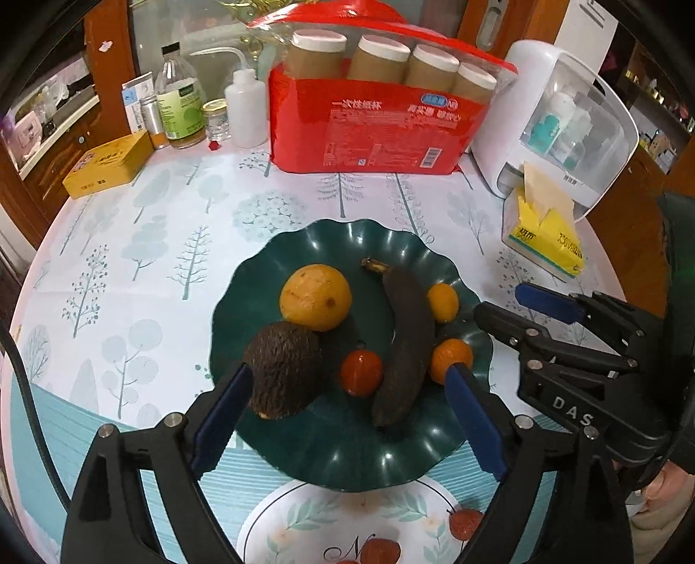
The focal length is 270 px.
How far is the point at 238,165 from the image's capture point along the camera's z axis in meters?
0.332

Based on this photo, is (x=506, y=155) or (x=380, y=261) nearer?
(x=380, y=261)

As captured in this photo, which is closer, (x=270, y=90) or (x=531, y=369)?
(x=531, y=369)

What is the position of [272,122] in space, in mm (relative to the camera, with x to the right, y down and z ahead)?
(-88, -204, 261)

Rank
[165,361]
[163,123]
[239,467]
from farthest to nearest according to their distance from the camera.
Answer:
[163,123], [165,361], [239,467]

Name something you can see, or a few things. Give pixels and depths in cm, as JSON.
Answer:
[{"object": "avocado", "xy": [285, 369], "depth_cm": 15.9}, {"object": "tomato", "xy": [360, 372], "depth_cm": 18.5}, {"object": "worktop", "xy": [173, 242], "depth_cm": 25.7}, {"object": "green plate", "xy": [347, 460], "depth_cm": 17.3}, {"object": "dark banana", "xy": [406, 342], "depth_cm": 20.0}]

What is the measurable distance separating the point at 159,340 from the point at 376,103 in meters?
0.329

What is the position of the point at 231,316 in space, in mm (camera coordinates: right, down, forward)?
(-95, 19, 206)

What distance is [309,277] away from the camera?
0.645ft

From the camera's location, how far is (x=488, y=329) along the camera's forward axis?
0.491ft

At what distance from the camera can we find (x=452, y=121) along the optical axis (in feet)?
0.877

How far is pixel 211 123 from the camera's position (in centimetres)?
33.3

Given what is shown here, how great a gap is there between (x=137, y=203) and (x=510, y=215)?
0.537 meters

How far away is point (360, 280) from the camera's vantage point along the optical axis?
255 millimetres

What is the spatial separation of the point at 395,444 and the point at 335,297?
12.5 cm

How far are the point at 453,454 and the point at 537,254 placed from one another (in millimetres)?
285

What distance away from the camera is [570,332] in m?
0.268

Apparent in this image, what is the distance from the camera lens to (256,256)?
0.762 feet
